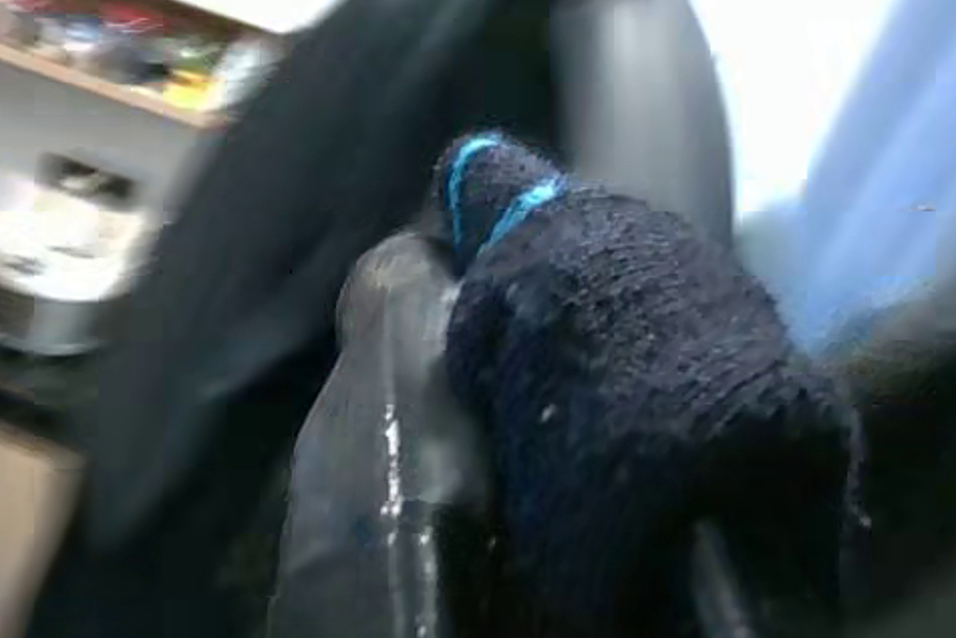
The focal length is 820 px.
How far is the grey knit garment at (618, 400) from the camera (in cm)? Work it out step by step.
Physical size ~ 2.5 cm
Edges: (487, 424), (814, 366)
Size in pixels = sqrt((814 - 487)**2 + (424 - 366)**2) = 332 px
Depth = focal length * physical size / size in pixels = 820 * 2.5 / 332 = 6.2 cm
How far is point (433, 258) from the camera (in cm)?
7.8
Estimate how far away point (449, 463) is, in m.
0.063
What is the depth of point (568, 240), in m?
0.060
